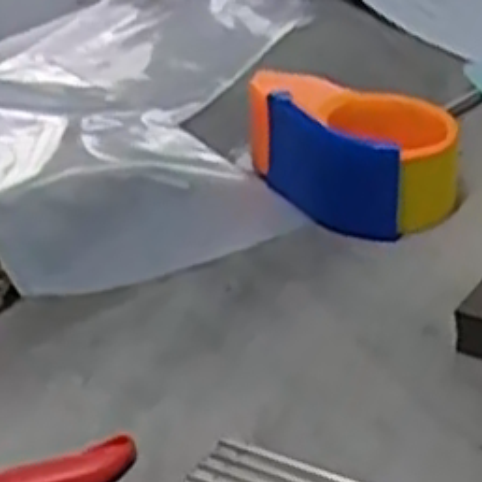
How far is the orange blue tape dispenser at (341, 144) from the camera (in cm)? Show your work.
Endpoints: (250, 138), (459, 183)
True size ≈ 12.7 cm
Size in the image = √((459 − 250)² + (183 − 138)²) = 214 px
Focal length ≈ 1140 px
Distance = focal length × true size / size in the image = 1140 × 12.7 / 214 = 67.7 cm
